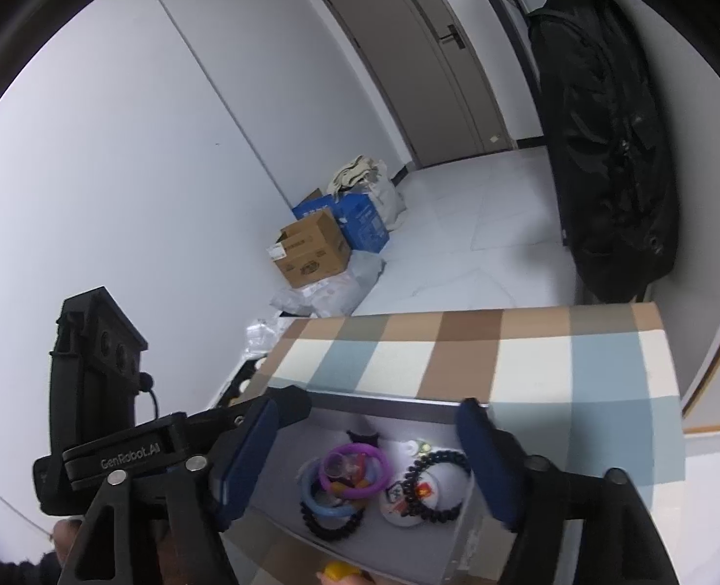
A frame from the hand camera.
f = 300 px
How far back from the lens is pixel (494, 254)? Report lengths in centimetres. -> 105.4
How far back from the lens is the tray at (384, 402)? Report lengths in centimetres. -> 17.3
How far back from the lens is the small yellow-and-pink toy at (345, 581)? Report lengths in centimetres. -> 11.5
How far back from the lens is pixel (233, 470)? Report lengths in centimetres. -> 6.5
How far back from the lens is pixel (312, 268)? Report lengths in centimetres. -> 119.6
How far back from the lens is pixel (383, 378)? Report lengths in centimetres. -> 27.2
